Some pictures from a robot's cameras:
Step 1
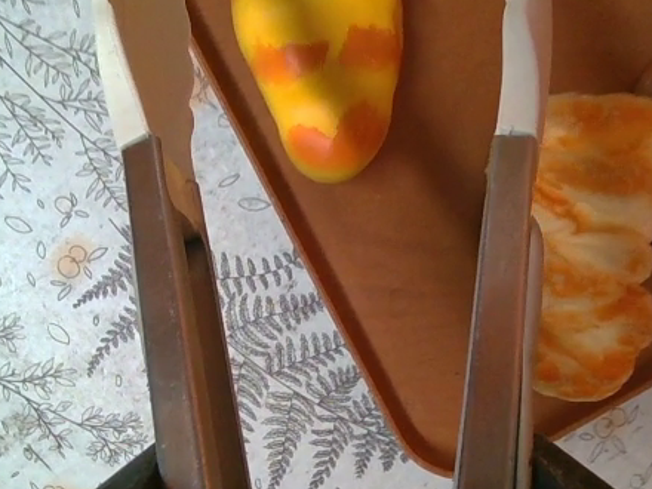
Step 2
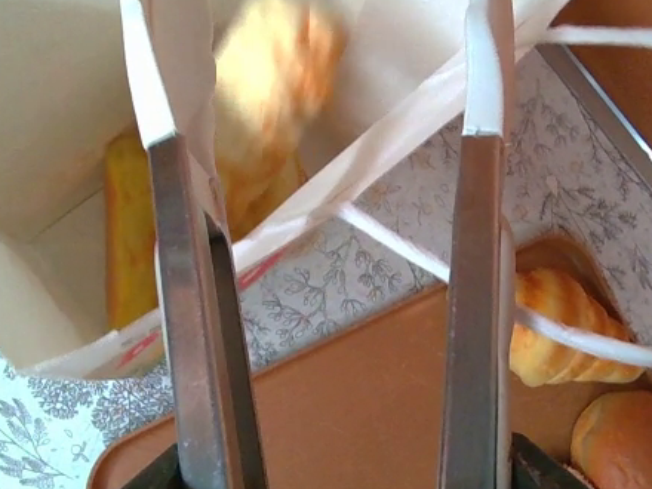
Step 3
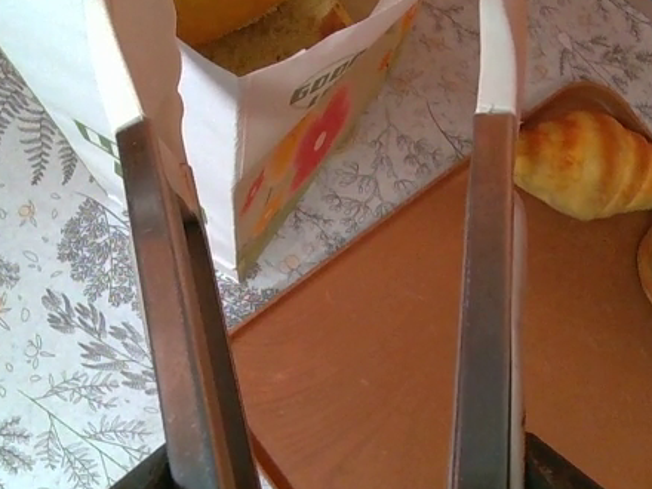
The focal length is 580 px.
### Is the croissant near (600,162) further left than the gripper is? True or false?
false

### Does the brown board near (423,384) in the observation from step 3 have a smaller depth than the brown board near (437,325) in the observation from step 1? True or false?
false

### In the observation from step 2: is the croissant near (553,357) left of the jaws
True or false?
false

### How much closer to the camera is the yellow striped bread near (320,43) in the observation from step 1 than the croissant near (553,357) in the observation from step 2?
18.3cm

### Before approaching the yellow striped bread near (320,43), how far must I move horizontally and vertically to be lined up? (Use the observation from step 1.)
left by 0.7cm and up by 5.3cm

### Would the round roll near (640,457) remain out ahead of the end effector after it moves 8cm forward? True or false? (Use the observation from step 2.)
true

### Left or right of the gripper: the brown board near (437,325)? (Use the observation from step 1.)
right

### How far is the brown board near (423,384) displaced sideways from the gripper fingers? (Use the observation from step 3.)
right by 5.5cm

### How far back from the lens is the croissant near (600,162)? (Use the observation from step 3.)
38.7cm

